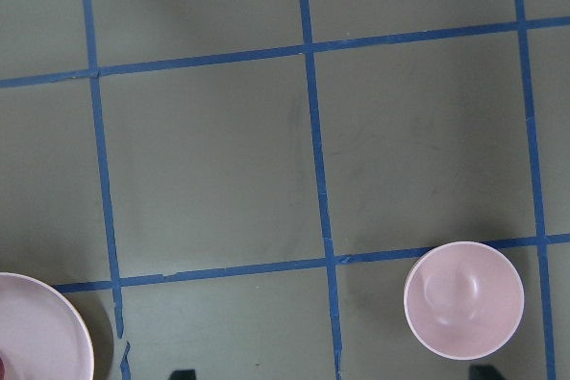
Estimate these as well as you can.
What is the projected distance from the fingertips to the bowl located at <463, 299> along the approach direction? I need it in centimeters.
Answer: around 33.1 cm
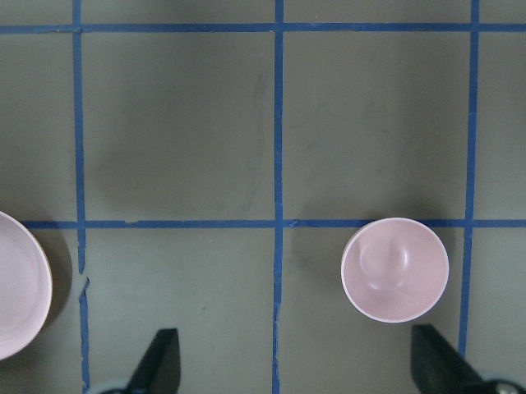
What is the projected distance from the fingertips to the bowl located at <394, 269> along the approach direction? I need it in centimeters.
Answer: around 30.8 cm
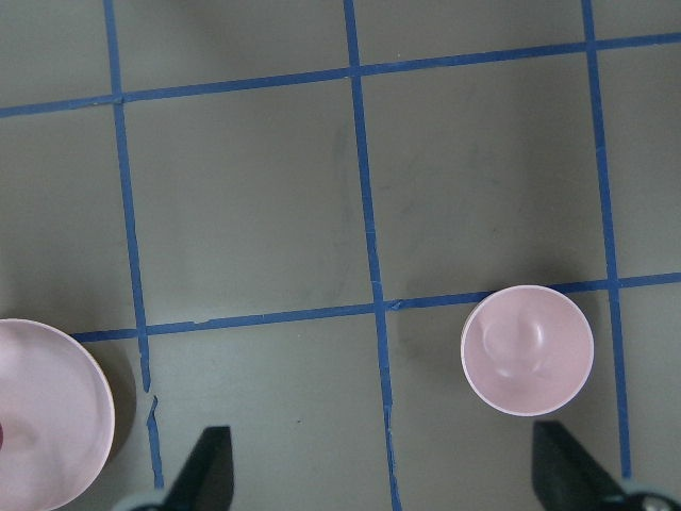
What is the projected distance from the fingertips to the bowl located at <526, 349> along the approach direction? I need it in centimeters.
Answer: around 33.0 cm
